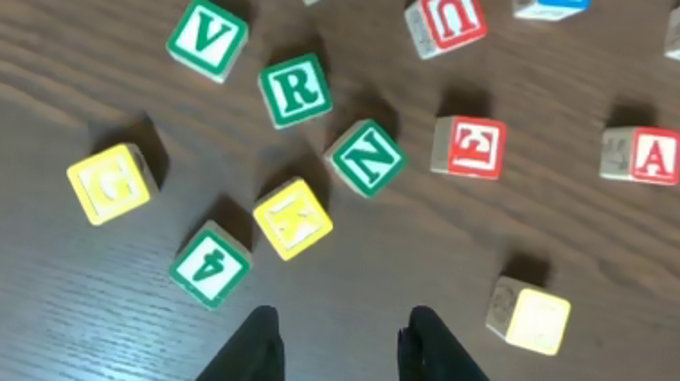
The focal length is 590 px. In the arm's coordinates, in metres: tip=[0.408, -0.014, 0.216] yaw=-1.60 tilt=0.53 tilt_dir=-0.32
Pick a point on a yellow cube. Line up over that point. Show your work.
Yellow cube: at (290, 214)
Spot straight below the gripper: (266, 220)
Offset right in the picture ≈ 0.011 m
Offset up in the picture ≈ 0.003 m
Picture right, in the arm's axes = (cos(yaw), sin(yaw)) = (cos(-1.60), sin(-1.60)) = (-0.029, -1.000)
Picture up, in the arm's axes = (-sin(yaw), cos(yaw)) = (1.000, -0.029)
Move = offset right × picture right + offset up × picture up = 0.011 × (-0.029, -1.000) + 0.003 × (1.000, -0.029) = (0.003, -0.011) m
Target = tip + move = (0.408, -0.014) + (0.003, -0.011) = (0.411, -0.025) m
Distance to move = √(0.003² + (-0.011)²) = 0.011 m
Lined up before the move (within 0.02 m)? 0.011 < 0.02, so yes
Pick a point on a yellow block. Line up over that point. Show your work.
Yellow block: at (538, 322)
Spot straight below the gripper: (266, 220)
Offset right in the picture ≈ 0.143 m
Offset up in the picture ≈ -0.054 m
Picture right, in the arm's axes = (cos(yaw), sin(yaw)) = (cos(-1.60), sin(-1.60)) = (-0.029, -1.000)
Picture up, in the arm's axes = (-sin(yaw), cos(yaw)) = (1.000, -0.029)
Move = offset right × picture right + offset up × picture up = 0.143 × (-0.029, -1.000) + (-0.054) × (1.000, -0.029) = (-0.058, -0.141) m
Target = tip + move = (0.408, -0.014) + (-0.058, -0.141) = (0.350, -0.155) m
Distance to move = √((-0.058)² + (-0.141)²) = 0.152 m
Lined up before the move (within 0.02 m)? 0.152 ≥ 0.02, so no
